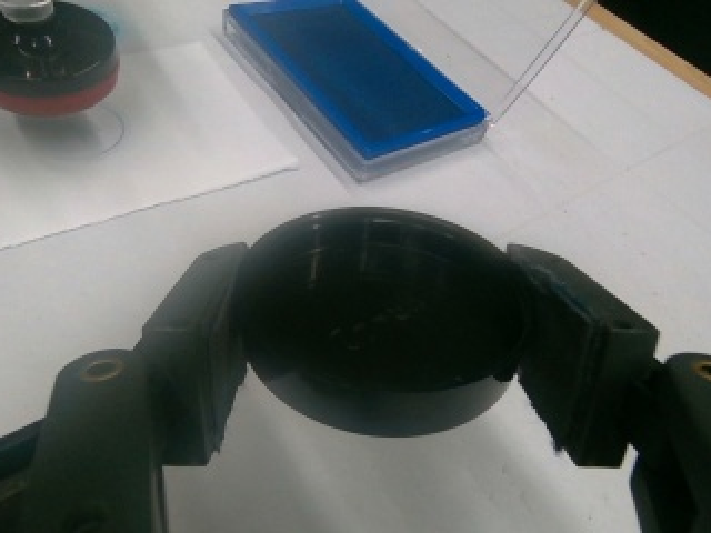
Question: Could you estimate how far the black lid @ 378,318 is from the camera? Tell me briefly. Don't guess: give "null" if it isn't shown.
Answer: The black lid @ 378,318 sits 101 millimeters from the camera.

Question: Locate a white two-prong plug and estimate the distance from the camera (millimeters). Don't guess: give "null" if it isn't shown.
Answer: null

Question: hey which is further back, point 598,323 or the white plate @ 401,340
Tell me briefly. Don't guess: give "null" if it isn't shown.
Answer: null

